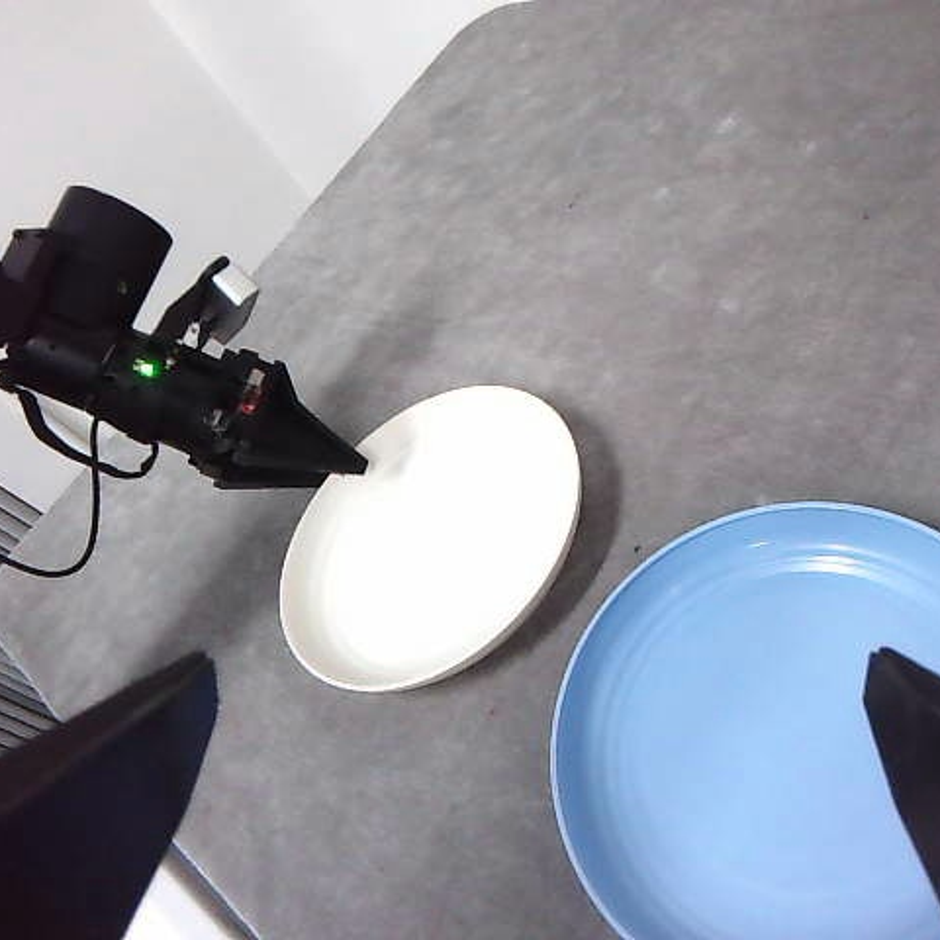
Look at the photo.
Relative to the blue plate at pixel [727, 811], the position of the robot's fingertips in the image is higher.
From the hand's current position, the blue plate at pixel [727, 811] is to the right.
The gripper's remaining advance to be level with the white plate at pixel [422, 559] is 35 centimeters.
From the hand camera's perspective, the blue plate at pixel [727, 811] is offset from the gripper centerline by 18 centimeters down.
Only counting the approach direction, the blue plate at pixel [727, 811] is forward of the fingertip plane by 17 centimeters.
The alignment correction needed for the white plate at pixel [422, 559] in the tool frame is 7 centimeters to the left and 16 centimeters down.
